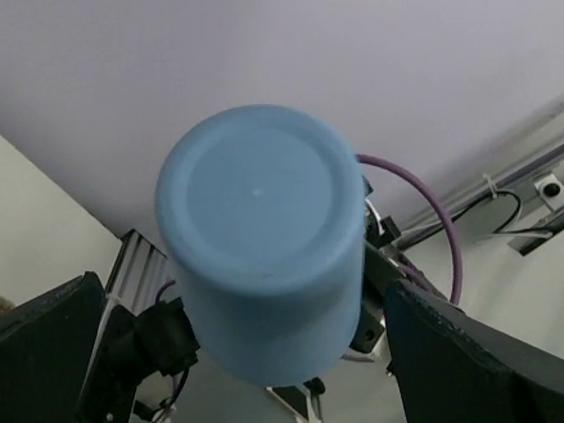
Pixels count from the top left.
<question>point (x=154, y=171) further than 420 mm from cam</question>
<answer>Yep.</answer>
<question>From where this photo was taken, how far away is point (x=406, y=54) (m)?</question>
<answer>0.757</answer>
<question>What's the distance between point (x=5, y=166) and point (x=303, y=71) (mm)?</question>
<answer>458</answer>
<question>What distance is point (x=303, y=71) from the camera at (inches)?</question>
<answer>29.9</answer>
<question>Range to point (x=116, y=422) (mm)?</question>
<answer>596</answer>
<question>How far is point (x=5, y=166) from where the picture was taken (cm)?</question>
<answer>70.9</answer>
